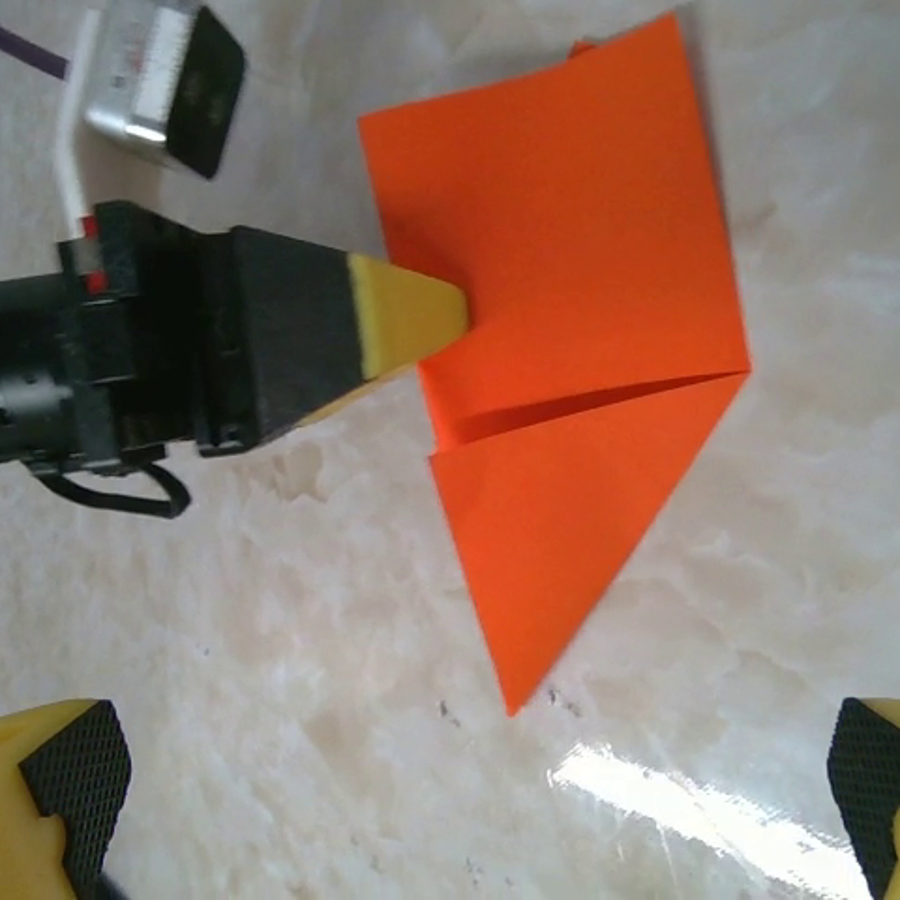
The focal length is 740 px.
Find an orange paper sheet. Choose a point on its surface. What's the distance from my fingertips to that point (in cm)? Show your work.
Where the fingertips would meet: at (481, 736), depth ≈ 9.3 cm
Orange paper sheet: at (554, 192), depth ≈ 21.6 cm
Ahead = object depth - fingertip depth = 21.6 - 9.3 = 12.3 cm
Right of the fingertips ≈ 2.2 cm
Down from the fingertips ≈ -11.3 cm
Total distance = √(ahead² + right² + down²) = √(12.3² + 2.2² + (-11.3)²) = 16.8 cm
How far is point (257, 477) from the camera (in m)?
0.359
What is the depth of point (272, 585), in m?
0.349
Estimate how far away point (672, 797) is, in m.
0.210
